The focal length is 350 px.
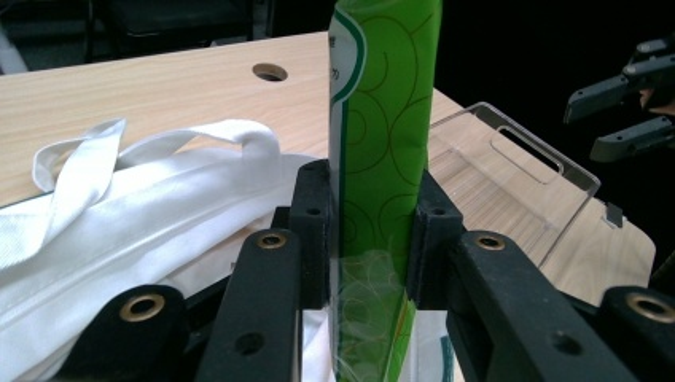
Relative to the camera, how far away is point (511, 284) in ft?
0.206

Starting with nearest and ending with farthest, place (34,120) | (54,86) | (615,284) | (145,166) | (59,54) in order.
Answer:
(145,166), (34,120), (54,86), (615,284), (59,54)

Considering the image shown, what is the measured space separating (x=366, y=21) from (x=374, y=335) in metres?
0.080

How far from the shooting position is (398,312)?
3.75 inches

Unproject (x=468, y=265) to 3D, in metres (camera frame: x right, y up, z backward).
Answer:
(0.027, -0.015, -0.071)

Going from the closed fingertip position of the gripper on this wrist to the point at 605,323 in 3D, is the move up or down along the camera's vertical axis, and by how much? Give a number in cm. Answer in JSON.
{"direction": "down", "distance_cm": 1.7}

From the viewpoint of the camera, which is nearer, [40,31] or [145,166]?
[145,166]

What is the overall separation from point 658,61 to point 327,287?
29.6 centimetres

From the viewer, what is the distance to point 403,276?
0.091 meters

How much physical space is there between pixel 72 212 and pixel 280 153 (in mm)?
114

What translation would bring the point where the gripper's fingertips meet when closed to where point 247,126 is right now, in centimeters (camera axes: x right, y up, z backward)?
(-6.3, 4.6, -9.3)

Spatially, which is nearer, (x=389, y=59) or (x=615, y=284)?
(x=389, y=59)

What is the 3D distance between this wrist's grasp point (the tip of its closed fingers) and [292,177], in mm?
134

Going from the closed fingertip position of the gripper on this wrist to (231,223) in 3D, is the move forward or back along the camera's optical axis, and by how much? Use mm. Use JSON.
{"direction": "forward", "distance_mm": 118}

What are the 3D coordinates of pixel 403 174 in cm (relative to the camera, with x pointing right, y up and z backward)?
(1.6, 0.4, -8.1)

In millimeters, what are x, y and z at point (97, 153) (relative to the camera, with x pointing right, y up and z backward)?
(-148, 23, -212)

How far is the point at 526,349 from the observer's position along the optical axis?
0.162ft

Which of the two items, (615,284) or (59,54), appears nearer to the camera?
(615,284)

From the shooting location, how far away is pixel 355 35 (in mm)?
71

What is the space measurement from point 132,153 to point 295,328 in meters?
0.213

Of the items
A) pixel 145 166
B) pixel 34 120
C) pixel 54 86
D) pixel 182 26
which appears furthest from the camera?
pixel 182 26

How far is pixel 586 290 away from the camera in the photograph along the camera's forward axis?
363 millimetres

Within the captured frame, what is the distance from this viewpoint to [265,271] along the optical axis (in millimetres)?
66

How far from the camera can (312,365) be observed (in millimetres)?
221

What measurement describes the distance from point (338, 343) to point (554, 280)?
348mm

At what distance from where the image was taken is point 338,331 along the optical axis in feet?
0.326

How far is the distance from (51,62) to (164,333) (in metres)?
1.699
